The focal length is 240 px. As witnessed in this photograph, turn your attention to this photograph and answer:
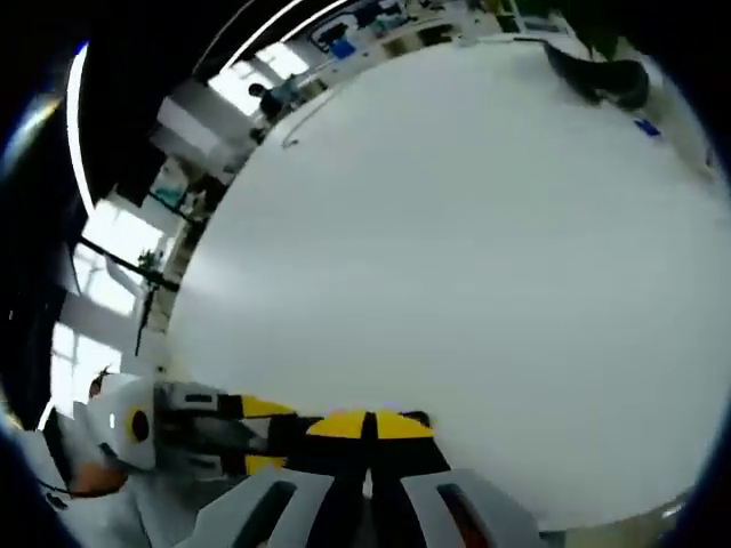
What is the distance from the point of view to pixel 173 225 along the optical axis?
6.420ft

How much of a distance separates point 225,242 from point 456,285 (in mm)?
547

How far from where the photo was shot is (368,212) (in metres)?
0.249

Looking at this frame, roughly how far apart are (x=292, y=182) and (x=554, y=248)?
0.432 meters

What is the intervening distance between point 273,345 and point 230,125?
373.9cm

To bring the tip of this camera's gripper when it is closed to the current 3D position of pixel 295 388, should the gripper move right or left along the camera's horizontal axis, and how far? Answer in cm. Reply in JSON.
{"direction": "left", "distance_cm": 8.1}

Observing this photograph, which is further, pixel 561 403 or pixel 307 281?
pixel 307 281

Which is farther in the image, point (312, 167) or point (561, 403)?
point (312, 167)

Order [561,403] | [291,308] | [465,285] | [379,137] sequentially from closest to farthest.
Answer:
1. [561,403]
2. [465,285]
3. [291,308]
4. [379,137]

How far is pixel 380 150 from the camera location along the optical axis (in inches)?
11.56

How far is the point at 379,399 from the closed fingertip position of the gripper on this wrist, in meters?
0.042

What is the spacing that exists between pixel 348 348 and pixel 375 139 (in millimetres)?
308

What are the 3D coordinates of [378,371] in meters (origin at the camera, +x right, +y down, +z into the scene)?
(0.008, 0.058, 0.173)

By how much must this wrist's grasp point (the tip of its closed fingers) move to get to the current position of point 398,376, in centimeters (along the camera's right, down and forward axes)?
(1.0, 0.3, 3.6)

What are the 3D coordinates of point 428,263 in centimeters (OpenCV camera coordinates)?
(4.8, -2.4, 18.6)

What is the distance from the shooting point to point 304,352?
222 millimetres

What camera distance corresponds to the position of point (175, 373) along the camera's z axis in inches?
17.50

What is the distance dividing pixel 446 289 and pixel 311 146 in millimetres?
473

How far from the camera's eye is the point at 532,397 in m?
0.109

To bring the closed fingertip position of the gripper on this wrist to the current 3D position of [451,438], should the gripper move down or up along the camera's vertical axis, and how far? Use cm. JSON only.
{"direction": "down", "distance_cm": 3.6}

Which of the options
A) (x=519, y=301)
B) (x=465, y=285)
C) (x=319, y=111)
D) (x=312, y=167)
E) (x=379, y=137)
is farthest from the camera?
(x=319, y=111)

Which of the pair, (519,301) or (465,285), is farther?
(465,285)

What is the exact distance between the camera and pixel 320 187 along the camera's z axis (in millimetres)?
336

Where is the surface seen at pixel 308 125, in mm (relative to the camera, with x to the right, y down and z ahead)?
(-176, -503, 577)

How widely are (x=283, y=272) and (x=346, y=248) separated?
0.100 meters

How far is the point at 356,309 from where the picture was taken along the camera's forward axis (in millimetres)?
206

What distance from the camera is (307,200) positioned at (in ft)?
1.117
